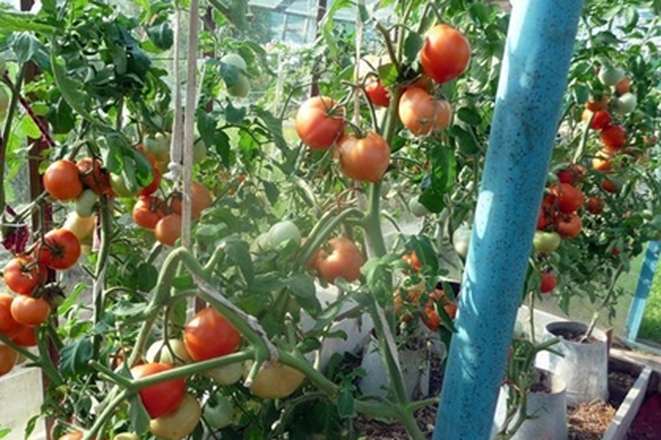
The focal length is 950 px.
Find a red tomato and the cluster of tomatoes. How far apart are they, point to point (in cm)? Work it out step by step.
Red tomato: pixel (445, 54), depth: about 106.0 cm
Cluster of tomatoes: pixel (172, 409), depth: about 104.5 cm
Gap across the image: about 49.9 cm
Depth gap = 106.0 - 104.5 = 1.5 cm
Distance = sqrt(gap across the image^2 + depth gap^2) = sqrt(49.9^2 + 1.5^2) = 49.9 cm
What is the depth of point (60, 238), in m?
1.20
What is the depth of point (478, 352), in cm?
111.4
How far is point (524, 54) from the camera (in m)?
1.02
